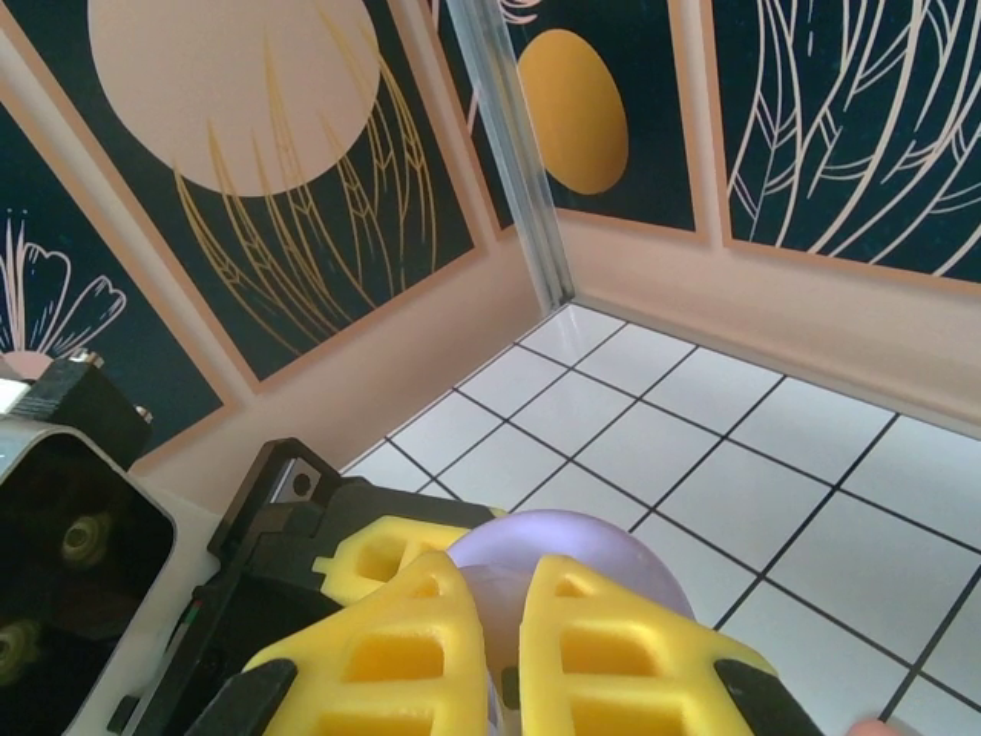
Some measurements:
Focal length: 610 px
Operator: For the next grasp on the rounded lid seen at [606, 552], shift left or shift right?
Robot: right
Operator: How far should I advance the hand so its fingertips are level with the rounded lid seen at [606, 552]? In inches, please.
Robot: 0.3
